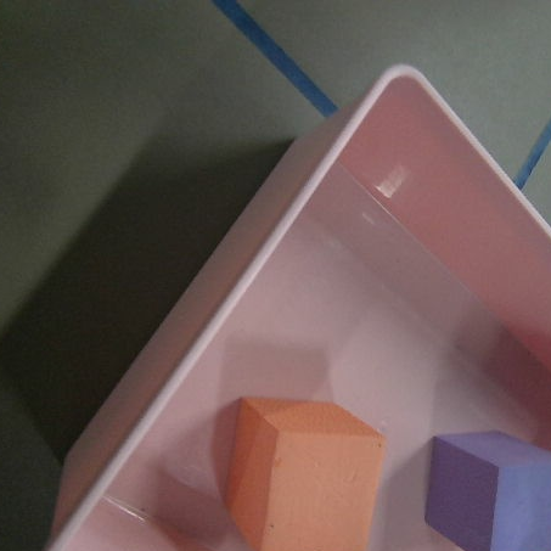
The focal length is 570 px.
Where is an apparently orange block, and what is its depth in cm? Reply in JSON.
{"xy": [304, 459], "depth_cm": 27.5}
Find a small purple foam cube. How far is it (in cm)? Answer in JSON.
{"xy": [496, 487], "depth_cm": 33.6}
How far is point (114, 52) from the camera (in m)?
0.286
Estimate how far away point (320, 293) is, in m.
0.337
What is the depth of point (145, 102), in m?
0.294
